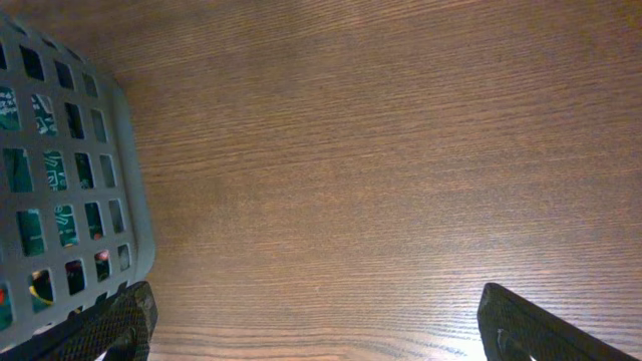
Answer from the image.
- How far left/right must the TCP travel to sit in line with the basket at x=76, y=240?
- Left by 169 mm
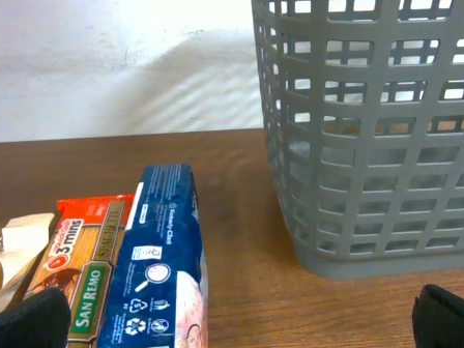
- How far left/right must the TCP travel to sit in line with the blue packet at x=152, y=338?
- Left by 58 mm
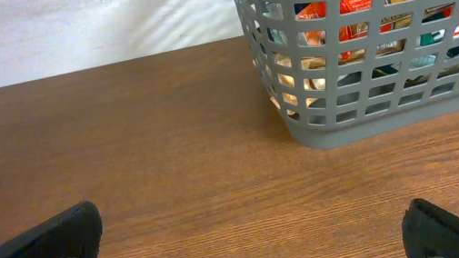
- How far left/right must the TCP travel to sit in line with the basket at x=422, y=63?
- Right by 151 mm
